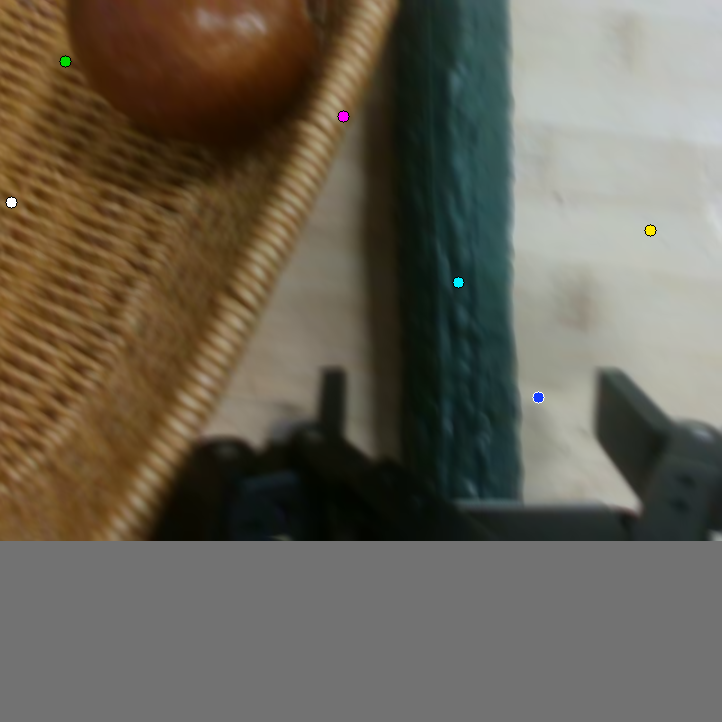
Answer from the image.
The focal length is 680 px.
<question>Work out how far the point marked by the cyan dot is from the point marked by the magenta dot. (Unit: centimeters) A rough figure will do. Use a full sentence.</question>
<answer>The straight-line distance between the point marked by the cyan dot and the point marked by the magenta dot is 6 cm.</answer>
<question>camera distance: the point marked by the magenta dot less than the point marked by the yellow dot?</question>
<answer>yep</answer>
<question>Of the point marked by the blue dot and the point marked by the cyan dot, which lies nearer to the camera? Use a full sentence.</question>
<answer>Of the point marked by the cyan dot and the point marked by the blue dot, the one nearer the lens is the point marked by the cyan dot.</answer>
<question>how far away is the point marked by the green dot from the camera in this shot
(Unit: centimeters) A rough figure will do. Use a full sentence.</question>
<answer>In camera coordinates, the point marked by the green dot has a depth of 23 cm.</answer>
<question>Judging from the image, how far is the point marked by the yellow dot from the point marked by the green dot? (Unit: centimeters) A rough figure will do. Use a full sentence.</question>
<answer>The actual distance between the point marked by the yellow dot and the point marked by the green dot is close to 21 cm.</answer>
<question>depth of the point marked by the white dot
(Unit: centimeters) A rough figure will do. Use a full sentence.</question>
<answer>The camera is separated from the point marked by the white dot by 23 cm.</answer>
